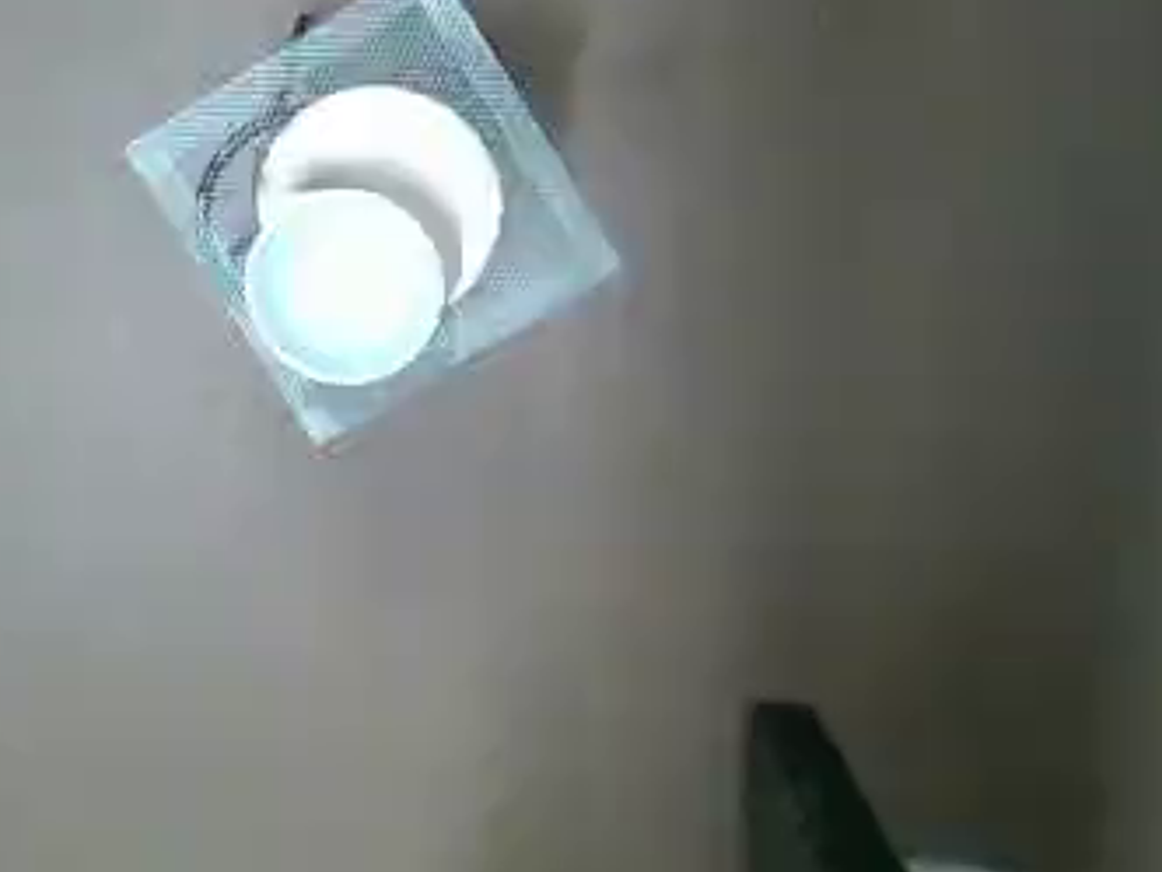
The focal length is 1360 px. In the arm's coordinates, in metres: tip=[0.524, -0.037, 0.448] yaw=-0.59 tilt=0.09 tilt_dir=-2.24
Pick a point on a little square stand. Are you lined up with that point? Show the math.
Little square stand: pixel (533, 264)
Going straight down, the gripper lands at: (423, 240)
Offset right in the image ~ 0.039 m
Offset up in the image ~ -0.013 m
Image right, in the arm's axes = (cos(yaw), sin(yaw)) = (cos(-0.59), sin(-0.59)) = (0.831, -0.556)
Image up, in the arm's axes = (-sin(yaw), cos(yaw)) = (0.556, 0.831)
Move = offset right * image right + offset up * image up = 0.039 * (0.831, -0.556) + (-0.013) * (0.556, 0.831) = (0.025, -0.032) m
Goal = tip + move = (0.524, -0.037) + (0.025, -0.032) = (0.549, -0.069) m
Length of the move = sqrt(0.025**2 + (-0.032)**2) = 0.041 m
Lined up (within 0.02 m)? 0.041 >= 0.02, so no
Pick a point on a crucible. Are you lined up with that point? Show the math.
Crucible: pixel (362, 229)
Going straight down, the gripper lands at: (423, 240)
Offset right in the image ~ -0.019 m
Offset up in the image ~ 0.004 m
Image right, in the arm's axes = (cos(yaw), sin(yaw)) = (cos(-0.59), sin(-0.59)) = (0.831, -0.556)
Image up, in the arm's axes = (-sin(yaw), cos(yaw)) = (0.556, 0.831)
Move = offset right * image right + offset up * image up = -0.019 * (0.831, -0.556) + 0.004 * (0.556, 0.831) = (-0.014, 0.014) m
Goal = tip + move = (0.524, -0.037) + (-0.014, 0.014) = (0.510, -0.023) m
Length of the move = sqrt((-0.014)**2 + 0.014**2) = 0.01980 m
Lined up (within 0.02 m)? 0.01980 < 0.02, so yes
